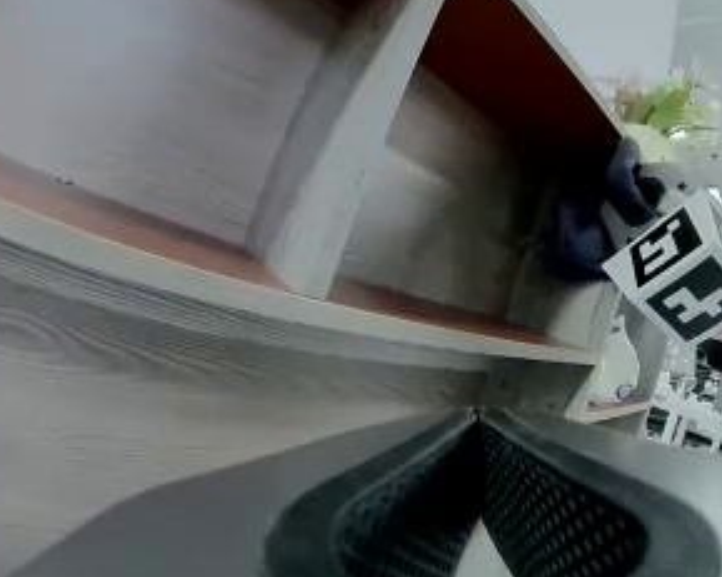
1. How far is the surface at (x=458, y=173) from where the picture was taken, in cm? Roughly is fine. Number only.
36
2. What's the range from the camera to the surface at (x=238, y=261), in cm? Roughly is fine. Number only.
21
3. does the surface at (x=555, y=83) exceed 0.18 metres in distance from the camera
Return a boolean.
true
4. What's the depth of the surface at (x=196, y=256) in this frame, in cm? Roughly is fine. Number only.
17
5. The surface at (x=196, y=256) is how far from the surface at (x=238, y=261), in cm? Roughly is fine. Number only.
4
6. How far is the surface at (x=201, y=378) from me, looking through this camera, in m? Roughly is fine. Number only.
0.29
